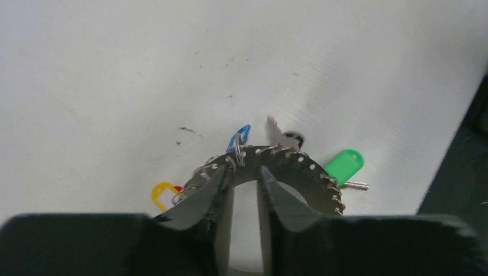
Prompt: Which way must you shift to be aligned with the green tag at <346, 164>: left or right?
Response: Right, as far as I can tell.

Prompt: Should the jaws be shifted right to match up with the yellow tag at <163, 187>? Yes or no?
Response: no

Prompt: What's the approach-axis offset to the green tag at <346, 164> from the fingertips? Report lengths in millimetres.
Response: Around 55 millimetres to go.

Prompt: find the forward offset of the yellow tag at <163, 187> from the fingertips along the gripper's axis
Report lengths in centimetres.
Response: It's 4.1 centimetres.

